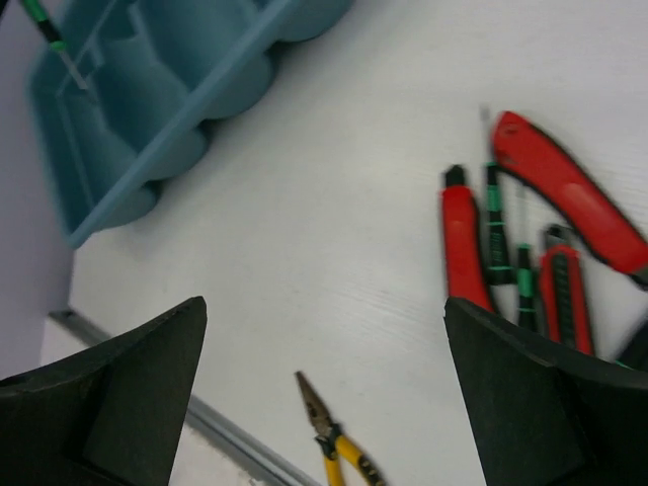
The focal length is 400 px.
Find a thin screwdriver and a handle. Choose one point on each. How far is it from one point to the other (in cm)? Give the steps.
Thin screwdriver: at (524, 262), depth ~ 29.6 cm
Handle: at (464, 265), depth ~ 31.3 cm
Offset in the image plane ~ 4.0 cm
Depth offset = 31.3 - 29.6 = 1.7 cm
Total distance = sqrt(offset in the image plane**2 + depth offset**2) = sqrt(4.0**2 + 1.7**2) = 4.3 cm
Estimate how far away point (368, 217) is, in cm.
38.0
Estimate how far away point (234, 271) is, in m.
0.477
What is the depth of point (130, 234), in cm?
59.8
